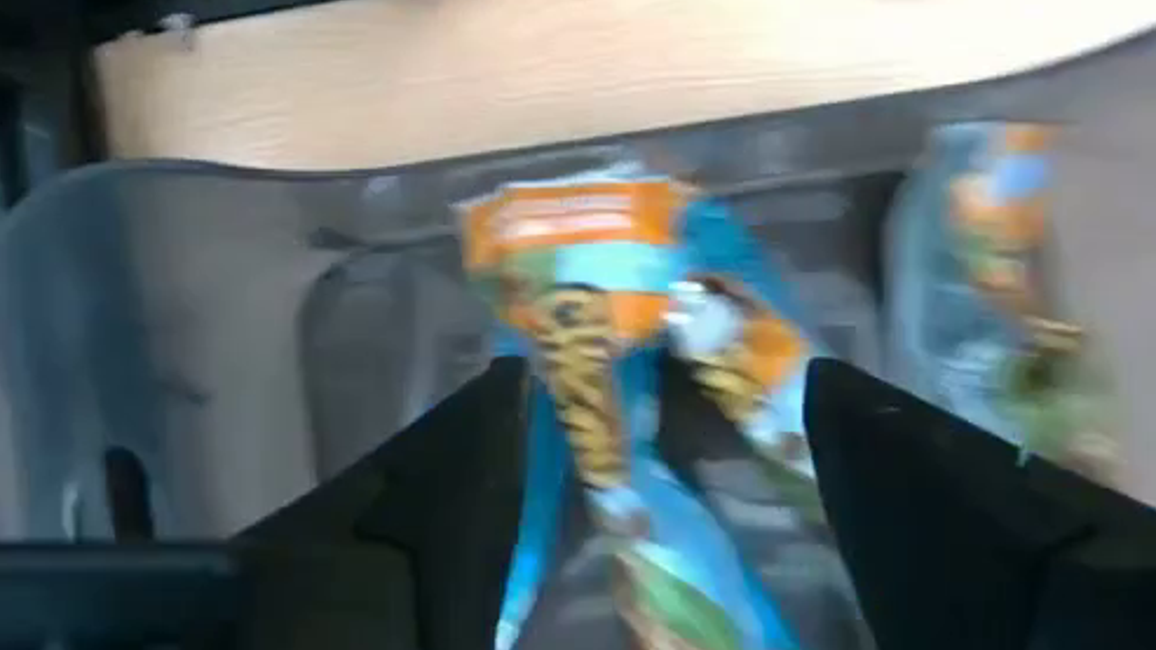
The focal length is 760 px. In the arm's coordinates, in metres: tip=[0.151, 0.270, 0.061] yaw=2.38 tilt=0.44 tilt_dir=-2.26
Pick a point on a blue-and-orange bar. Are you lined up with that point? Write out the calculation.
Blue-and-orange bar: pixel (629, 383)
Spot straight below the gripper: (661, 372)
Error right in the image: about -0.006 m
Error up in the image: about -0.002 m
Image right, in the arm's axes = (cos(yaw), sin(yaw)) = (cos(2.38), sin(2.38)) = (-0.724, 0.690)
Image up, in the arm's axes = (-sin(yaw), cos(yaw)) = (-0.690, -0.724)
Move = error right * image right + error up * image up = -0.006 * (-0.724, 0.690) + (-0.002) * (-0.690, -0.724) = (0.006, -0.003) m
Target = tip + move = (0.151, 0.270) + (0.006, -0.003) = (0.157, 0.267) m
Length of the move = sqrt(0.006^2 + (-0.003)^2) = 0.007 m
Lined up (within 0.02 m)? 0.007 < 0.02, so yes
